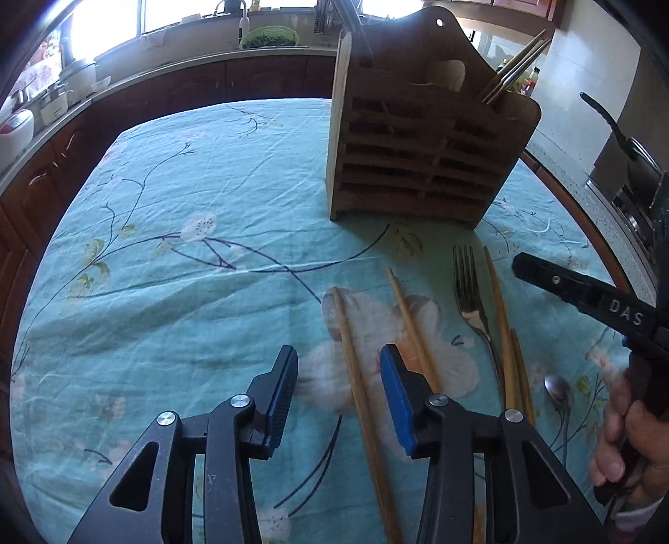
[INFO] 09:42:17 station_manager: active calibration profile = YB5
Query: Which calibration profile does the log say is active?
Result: The active calibration profile is YB5.
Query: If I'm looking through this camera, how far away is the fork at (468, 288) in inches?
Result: 7.1
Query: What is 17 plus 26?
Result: 43
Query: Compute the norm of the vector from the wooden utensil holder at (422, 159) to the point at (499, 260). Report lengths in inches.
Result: 4.7
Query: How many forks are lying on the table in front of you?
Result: There is one fork on the table.
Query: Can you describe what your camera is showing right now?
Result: I see a kitchen table with a flowered cloth, a wooden utensil holder, chopsticks, a fork and a spoon, with my gripper's jaws in front and a hand holding another black tool on the right.
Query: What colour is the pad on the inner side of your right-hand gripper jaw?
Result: Blue
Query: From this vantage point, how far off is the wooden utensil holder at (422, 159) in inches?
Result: 6.2
